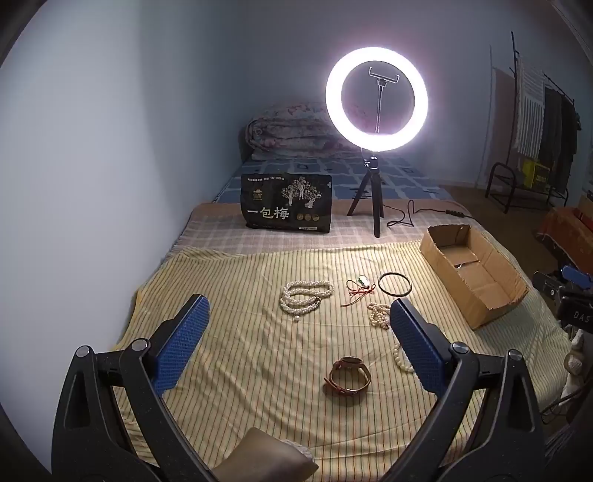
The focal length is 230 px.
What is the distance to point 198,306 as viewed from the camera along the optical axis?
9.8cm

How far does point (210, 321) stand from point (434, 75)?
2.195m

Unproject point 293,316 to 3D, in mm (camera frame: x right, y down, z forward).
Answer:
(-5, 142, 375)

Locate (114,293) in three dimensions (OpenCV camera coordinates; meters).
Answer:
(-0.346, 0.114, 0.320)

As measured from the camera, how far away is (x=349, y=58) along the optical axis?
0.370 m

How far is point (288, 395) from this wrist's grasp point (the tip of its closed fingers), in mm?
226

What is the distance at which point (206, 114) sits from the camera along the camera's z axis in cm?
73.7

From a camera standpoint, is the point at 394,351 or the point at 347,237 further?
the point at 347,237

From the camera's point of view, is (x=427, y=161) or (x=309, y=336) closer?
(x=309, y=336)

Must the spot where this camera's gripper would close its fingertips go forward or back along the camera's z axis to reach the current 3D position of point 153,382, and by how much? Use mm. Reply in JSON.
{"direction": "back", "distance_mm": 77}

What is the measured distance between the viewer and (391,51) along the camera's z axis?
0.355m

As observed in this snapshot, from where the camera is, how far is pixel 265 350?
1.045 ft

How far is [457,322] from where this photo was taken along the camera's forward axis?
32.3 cm

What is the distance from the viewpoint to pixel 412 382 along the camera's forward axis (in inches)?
9.88

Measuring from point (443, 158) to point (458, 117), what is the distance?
443 millimetres

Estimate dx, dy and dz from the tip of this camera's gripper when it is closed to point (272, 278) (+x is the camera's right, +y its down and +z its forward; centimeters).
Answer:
(-4.9, 5.5, 32.3)

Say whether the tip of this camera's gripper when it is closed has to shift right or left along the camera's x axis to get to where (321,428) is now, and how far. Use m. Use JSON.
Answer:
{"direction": "right", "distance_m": 0.032}

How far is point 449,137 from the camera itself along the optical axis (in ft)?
5.248

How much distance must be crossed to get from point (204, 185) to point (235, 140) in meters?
0.478

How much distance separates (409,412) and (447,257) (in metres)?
0.382

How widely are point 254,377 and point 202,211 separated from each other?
55.5 cm

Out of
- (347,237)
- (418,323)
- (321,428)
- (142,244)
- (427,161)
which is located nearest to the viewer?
(418,323)

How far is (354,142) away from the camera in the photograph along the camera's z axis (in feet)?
1.627

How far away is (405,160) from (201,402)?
1541 mm

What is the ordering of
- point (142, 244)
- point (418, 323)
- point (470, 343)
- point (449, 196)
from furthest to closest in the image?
point (449, 196), point (142, 244), point (470, 343), point (418, 323)

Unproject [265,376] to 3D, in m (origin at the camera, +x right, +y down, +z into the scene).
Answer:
(-0.046, 0.205, 0.282)

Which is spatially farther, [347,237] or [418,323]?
[347,237]
